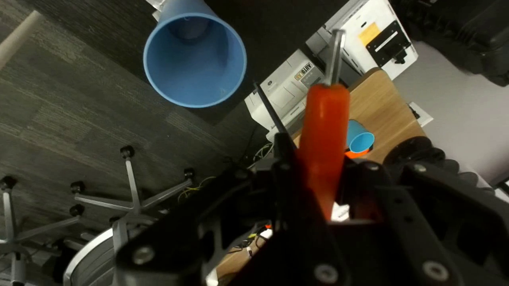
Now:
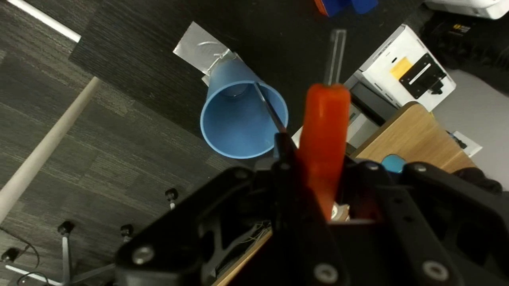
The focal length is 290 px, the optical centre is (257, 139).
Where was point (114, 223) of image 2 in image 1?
[63, 179]
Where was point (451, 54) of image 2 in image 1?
[417, 24]
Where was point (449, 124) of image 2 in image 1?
[407, 93]
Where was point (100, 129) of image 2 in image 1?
[44, 76]
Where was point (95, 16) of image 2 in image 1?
out of view
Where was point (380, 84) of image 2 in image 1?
[347, 49]
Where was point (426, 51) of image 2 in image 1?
[395, 18]
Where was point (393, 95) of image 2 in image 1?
[358, 62]
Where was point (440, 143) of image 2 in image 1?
[397, 111]
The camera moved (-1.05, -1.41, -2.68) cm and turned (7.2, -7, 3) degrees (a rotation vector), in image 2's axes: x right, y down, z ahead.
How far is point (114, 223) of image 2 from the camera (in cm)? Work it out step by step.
Same point in image 1: (63, 179)
Lens distortion: small
With the camera's turn undone = (63, 179) rotated by (-7.2, 7, -3) degrees = (109, 222)
Shift in x = 109 − 114 = -5 px, too small to triangulate
Depth ≈ 174.2 cm
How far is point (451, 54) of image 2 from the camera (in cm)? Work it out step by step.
Same point in image 1: (417, 24)
Lens distortion: small
With the camera's turn undone = (417, 24) rotated by (-7.2, 7, -3) degrees = (452, 48)
Shift in y = 48 − 54 = -6 px, too small to triangulate
Depth ≈ 124.1 cm
